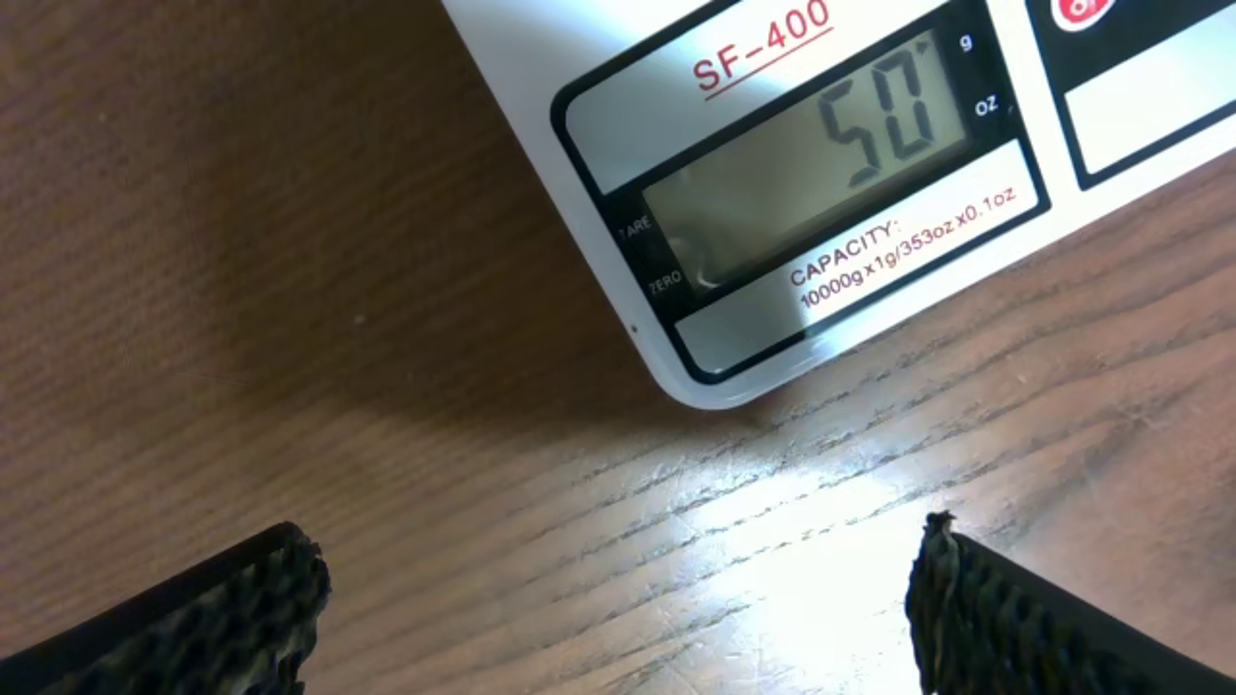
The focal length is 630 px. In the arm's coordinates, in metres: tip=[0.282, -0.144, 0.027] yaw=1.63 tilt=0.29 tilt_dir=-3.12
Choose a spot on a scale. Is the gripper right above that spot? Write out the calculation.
Scale: at (808, 157)
Where the gripper would land: (612, 477)
Gap right in the image ≈ 0.031 m
Gap up in the image ≈ 0.063 m
Image right, in the arm's axes = (cos(yaw), sin(yaw)) = (cos(1.63), sin(1.63)) = (-0.059, 0.998)
Image up, in the arm's axes = (-sin(yaw), cos(yaw)) = (-0.998, -0.059)
Move = gap right × image right + gap up × image up = 0.031 × (-0.059, 0.998) + 0.063 × (-0.998, -0.059) = (-0.065, 0.027) m
Target = tip + move = (0.282, -0.144) + (-0.065, 0.027) = (0.217, -0.117) m
Distance to move = √((-0.065)² + 0.027²) = 0.070 m
Lined up (within 0.02 m)? 0.070 ≥ 0.02, so no
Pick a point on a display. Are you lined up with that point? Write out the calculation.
Display: at (873, 128)
Where the gripper would land: (612, 477)
Gap right in the image ≈ 0.041 m
Gap up in the image ≈ 0.068 m
Image right, in the arm's axes = (cos(yaw), sin(yaw)) = (cos(1.63), sin(1.63)) = (-0.059, 0.998)
Image up, in the arm's axes = (-sin(yaw), cos(yaw)) = (-0.998, -0.059)
Move = gap right × image right + gap up × image up = 0.041 × (-0.059, 0.998) + 0.068 × (-0.998, -0.059) = (-0.070, 0.037) m
Target = tip + move = (0.282, -0.144) + (-0.070, 0.037) = (0.212, -0.107) m
Distance to move = √((-0.070)² + 0.037²) = 0.079 m
Lined up (within 0.02 m)? 0.079 ≥ 0.02, so no
